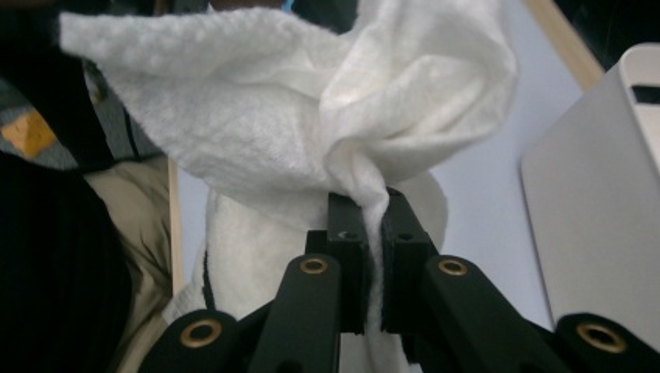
foreground pick, the point at 137,167 vs the point at 452,39:
the point at 452,39
range to the wipe at 312,100:
98 mm
the point at 145,80 distance to camera:
82 mm
the wipe at 312,100 to the point at 452,39 straight line:
40 mm
the point at 315,134/the point at 259,317 farther from lens:
the point at 315,134
3D distance between the point at 315,134 and the point at 145,80:
44 mm
est. distance the point at 137,167 to the point at 302,300:
479 mm
the point at 635,168 z distance from camera:
227 mm
